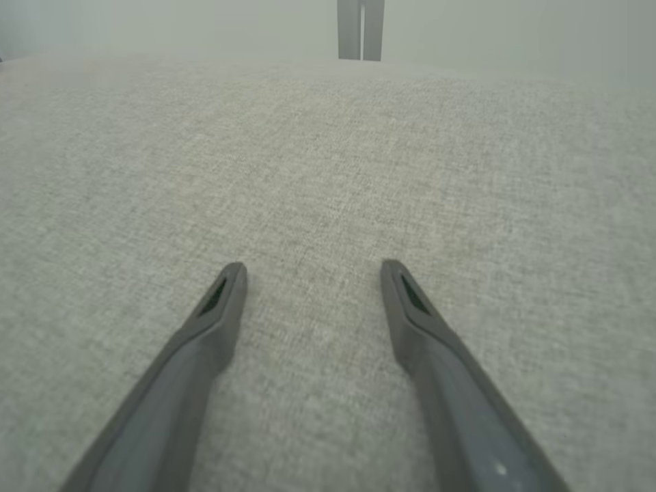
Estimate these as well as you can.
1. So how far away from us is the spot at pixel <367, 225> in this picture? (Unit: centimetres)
11.6
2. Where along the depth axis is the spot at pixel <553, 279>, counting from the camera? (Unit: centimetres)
10.1
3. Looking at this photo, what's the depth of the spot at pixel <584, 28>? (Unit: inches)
18.4
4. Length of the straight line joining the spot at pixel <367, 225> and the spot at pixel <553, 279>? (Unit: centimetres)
5.6
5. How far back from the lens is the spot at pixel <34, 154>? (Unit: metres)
0.169
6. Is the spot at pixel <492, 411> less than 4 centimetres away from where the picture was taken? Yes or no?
No.
